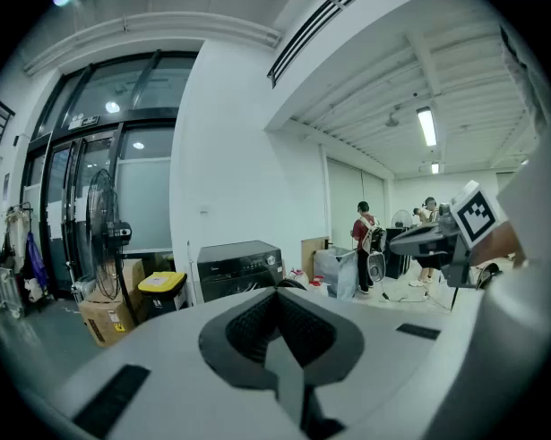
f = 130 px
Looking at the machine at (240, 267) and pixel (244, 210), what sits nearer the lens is the machine at (240, 267).
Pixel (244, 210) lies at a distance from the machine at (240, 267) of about 0.90 m.
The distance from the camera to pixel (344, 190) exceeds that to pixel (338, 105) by 1.37 m.
